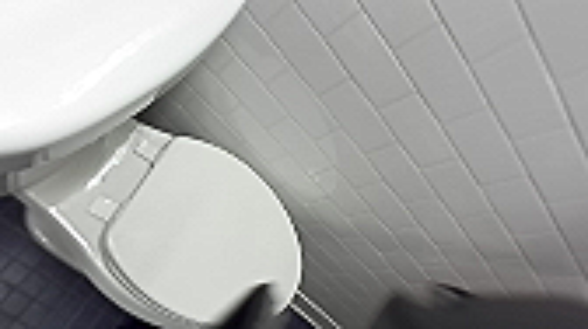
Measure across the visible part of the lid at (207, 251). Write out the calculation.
True span ≈ 34.0 cm
Edges: (167, 305), (262, 179)
Apparent span = √((262 − 167)² + (305 − 179)²) = 158 px
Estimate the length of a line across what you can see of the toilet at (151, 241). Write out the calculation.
True span ≈ 35.5 cm
Edges: (109, 296), (220, 152)
Apparent span = √((220 − 109)² + (296 − 152)²) = 182 px
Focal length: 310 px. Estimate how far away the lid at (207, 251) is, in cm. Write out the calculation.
Depth = focal length × true span / apparent span = 310 × 34.0 / 158 = 66.7 cm
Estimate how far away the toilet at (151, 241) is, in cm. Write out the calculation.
Depth = focal length × true span / apparent span = 310 × 35.5 / 182 = 60.5 cm
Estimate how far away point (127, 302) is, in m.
0.57
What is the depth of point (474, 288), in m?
0.77
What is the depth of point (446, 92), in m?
0.48
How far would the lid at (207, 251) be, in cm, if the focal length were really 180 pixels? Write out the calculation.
Depth = focal length × true span / apparent span = 180 × 34.0 / 158 = 38.7 cm
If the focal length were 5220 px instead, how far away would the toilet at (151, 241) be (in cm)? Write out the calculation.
Depth = focal length × true span / apparent span = 5220 × 35.5 / 182 = 1018.2 cm
